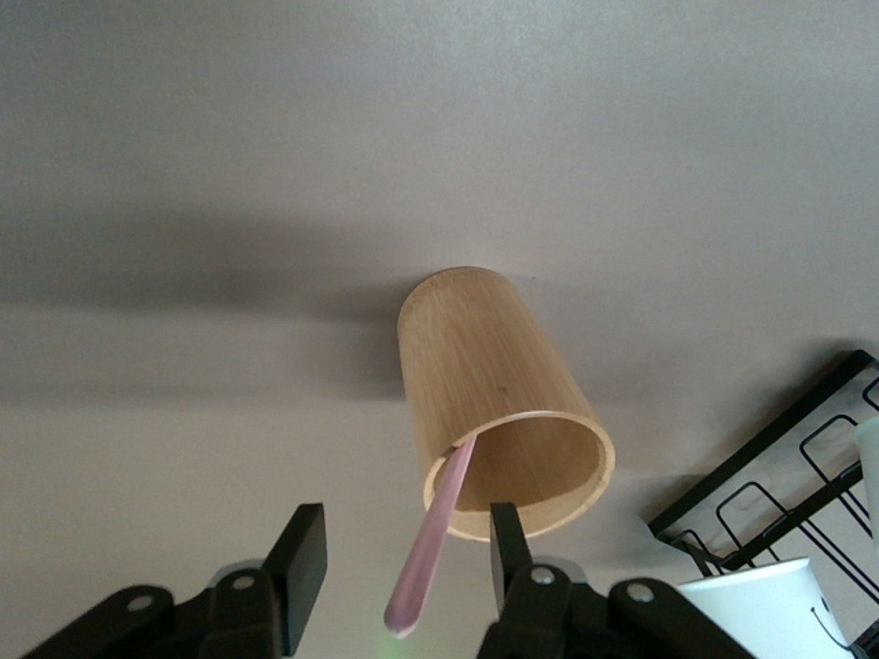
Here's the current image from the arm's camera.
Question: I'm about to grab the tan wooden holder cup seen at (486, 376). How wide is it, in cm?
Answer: 7.6 centimeters

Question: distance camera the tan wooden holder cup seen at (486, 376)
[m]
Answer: 0.219 meters

